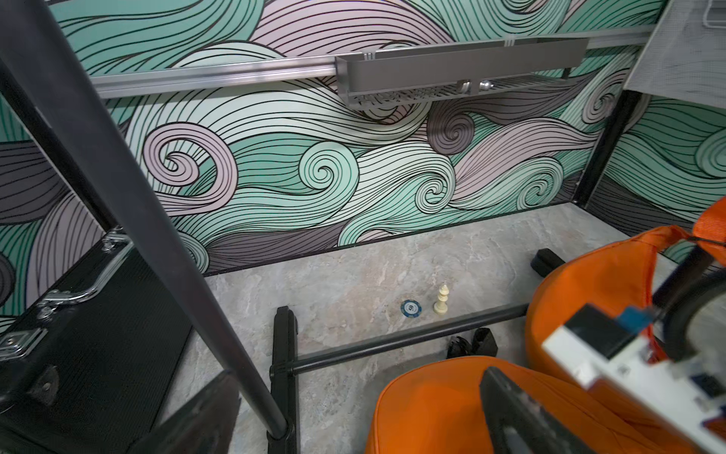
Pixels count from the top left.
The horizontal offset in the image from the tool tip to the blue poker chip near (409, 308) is 10.2 centimeters to the right.
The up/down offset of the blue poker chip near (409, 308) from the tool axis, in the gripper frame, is 26.8 centimeters down.
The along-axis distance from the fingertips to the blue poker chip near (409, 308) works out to 32.5 centimeters.
